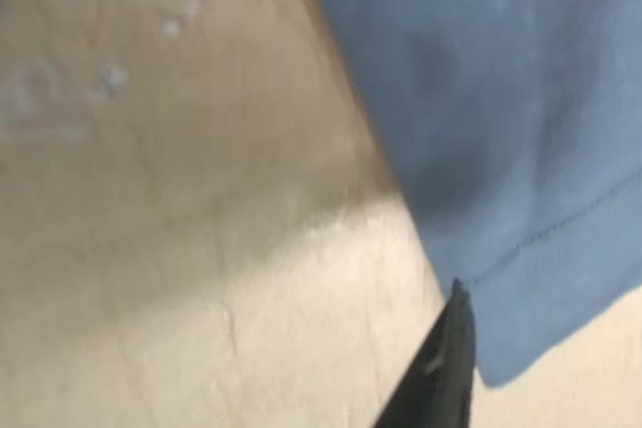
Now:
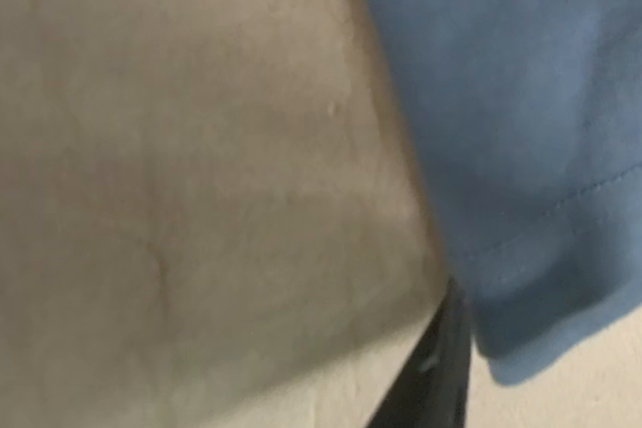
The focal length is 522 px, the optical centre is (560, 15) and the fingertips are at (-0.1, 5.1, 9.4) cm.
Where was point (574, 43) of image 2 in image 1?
[523, 125]
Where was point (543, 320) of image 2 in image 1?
[520, 334]
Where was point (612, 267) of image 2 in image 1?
[569, 290]
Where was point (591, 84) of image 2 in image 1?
[539, 154]
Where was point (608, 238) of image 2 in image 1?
[563, 268]
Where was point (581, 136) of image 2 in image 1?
[535, 194]
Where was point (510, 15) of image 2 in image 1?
[472, 110]
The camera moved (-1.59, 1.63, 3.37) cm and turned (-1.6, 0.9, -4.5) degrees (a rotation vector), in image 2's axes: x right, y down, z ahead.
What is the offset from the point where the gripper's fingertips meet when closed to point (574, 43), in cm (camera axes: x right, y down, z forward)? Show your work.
In image 1: (523, 125)
Lens distortion: small
Corrected for the turn = (523, 125) rotated by (1.6, -0.9, 4.5) degrees = (507, 106)
Disparity in x = 507 - 574 = -67 px
Pixels from centre = 507 - 560 = -53 px
Depth = (focal length · move right - pixels from centre · move ahead) / disparity = (522 · (-1.59) - (-53) · 3.37) / (-67) = (-829.98 - (-178.61)) / (-67) = -651.37 / (-67) = 9.7 cm
Right of the camera = (x - centre x) · depth / focal length = (574 - 560) · 9.7 / 522 = 0.3 cm
Down from the camera = (y - centre y) · depth / focal length = (43 - 15) · 9.7 / 522 = 0.5 cm
From the fingertips = (right, down, depth) - fingertips = (0.3, 0.5, 9.7) - (-0.1, 5.1, 9.4) = (0.4, -4.6, 0.3) cm
If I closed now, would that point be between the fingertips? no
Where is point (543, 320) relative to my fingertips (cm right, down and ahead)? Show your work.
In image 1: (520, 334)
Lens distortion: small
Corrected for the turn = (520, 334) rotated by (1.6, -0.9, 4.5) degrees = (488, 310)
Disparity in x = 488 - 543 = -55 px
Pixels from centre = 488 - 560 = -72 px
Depth = (focal length · move right - pixels from centre · move ahead) / disparity = (522 · (-1.59) - (-72) · 3.37) / (-55) = (-829.98 - (-242.64)) / (-55) = -587.34 / (-55) = 10.7 cm
Right of the camera ≈ -0.4 cm
Down from the camera ≈ 5.9 cm
From the fingertips = (right, down, depth) - fingertips = (-0.4, 5.9, 10.7) - (-0.1, 5.1, 9.4) = (-0.3, 0.8, 1.3) cm
If I closed now, would that point be between the fingertips? maybe
